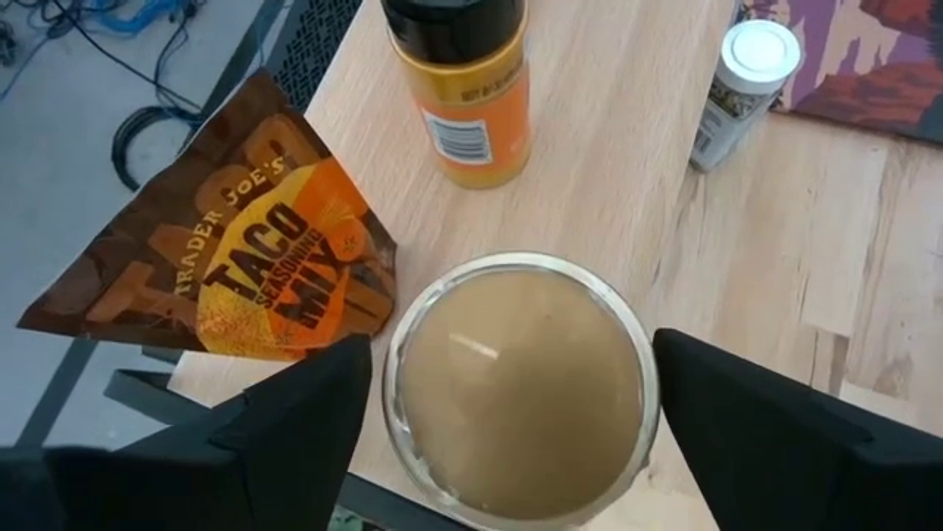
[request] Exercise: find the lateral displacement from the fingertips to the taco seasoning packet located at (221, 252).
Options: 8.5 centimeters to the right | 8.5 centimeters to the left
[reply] 8.5 centimeters to the left
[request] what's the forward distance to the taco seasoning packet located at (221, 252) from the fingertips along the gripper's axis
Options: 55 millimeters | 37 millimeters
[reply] 37 millimeters
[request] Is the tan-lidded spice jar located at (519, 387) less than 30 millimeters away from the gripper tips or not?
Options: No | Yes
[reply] Yes
